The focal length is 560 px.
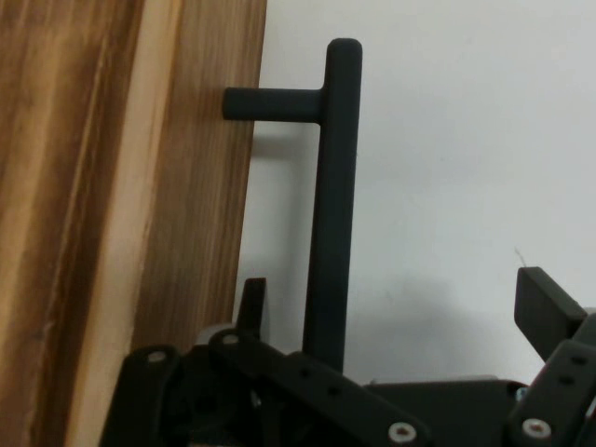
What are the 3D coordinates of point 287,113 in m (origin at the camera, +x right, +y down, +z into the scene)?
(-0.004, -0.041, 0.208)

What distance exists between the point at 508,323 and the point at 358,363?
0.207ft

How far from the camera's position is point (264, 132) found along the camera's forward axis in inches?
10.80

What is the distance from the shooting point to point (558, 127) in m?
0.253

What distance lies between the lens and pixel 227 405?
12.4cm

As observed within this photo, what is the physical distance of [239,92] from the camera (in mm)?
212

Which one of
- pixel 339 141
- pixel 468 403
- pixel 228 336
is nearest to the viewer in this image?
pixel 468 403

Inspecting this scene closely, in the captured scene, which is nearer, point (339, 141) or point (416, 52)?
point (339, 141)

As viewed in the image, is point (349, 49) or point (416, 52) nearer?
point (349, 49)

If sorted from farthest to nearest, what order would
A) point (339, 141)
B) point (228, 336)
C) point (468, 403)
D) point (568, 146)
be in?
point (568, 146)
point (339, 141)
point (228, 336)
point (468, 403)

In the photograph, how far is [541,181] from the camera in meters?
0.247

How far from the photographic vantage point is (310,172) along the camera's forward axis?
0.265 meters

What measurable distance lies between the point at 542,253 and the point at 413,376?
75mm

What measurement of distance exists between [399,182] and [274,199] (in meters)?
0.058

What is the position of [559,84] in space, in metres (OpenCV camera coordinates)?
(0.119, -0.063, 0.259)

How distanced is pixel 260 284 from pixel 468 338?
0.104m

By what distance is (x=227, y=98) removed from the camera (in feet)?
0.696

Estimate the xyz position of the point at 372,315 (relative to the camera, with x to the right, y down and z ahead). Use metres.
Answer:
(0.031, 0.039, 0.240)

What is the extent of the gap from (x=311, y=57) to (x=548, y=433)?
0.226m

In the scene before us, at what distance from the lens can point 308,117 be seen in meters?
0.210

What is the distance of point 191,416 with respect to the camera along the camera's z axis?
0.121 metres

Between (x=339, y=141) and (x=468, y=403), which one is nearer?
(x=468, y=403)

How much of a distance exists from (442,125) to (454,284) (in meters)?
0.075
